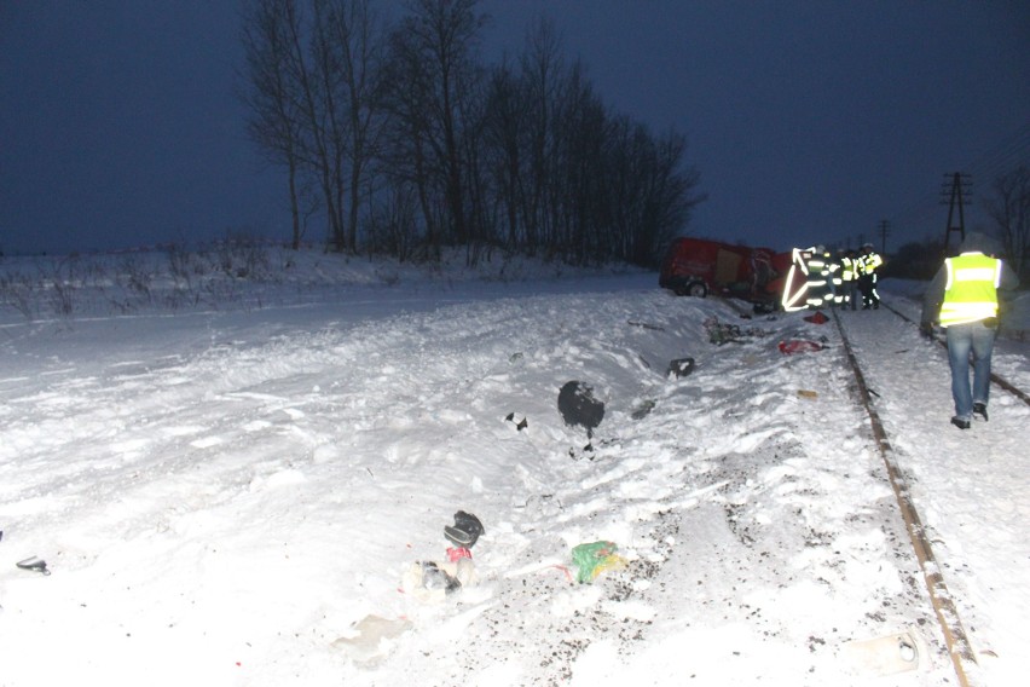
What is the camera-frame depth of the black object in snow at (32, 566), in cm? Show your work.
Opposite edges: (15, 564), (49, 571)
Actual size across the view ≈ 19.8 cm
Size in the image = √((49 − 15)² + (571 − 564)²) = 35 px
Focal length ≈ 660 px
Distance from the camera = focal length × actual size ÷ size in the image = 660 × 19.8 ÷ 35 = 373.4 cm
